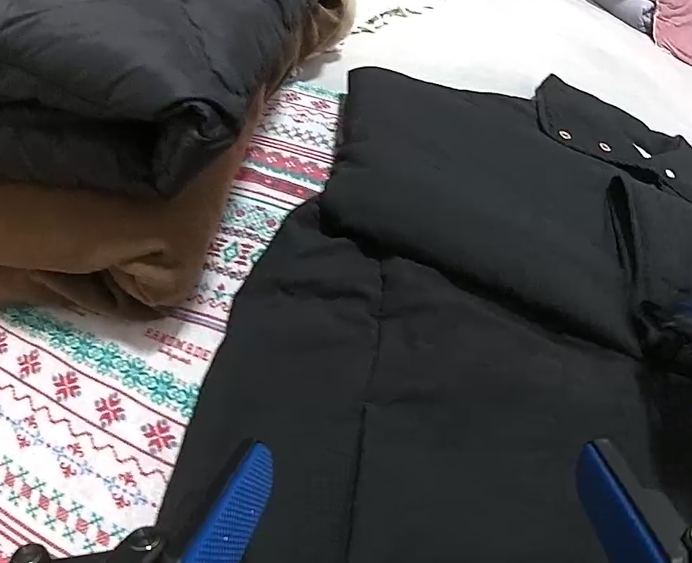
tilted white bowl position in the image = no tilted white bowl in view
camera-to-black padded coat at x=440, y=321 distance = 223 mm
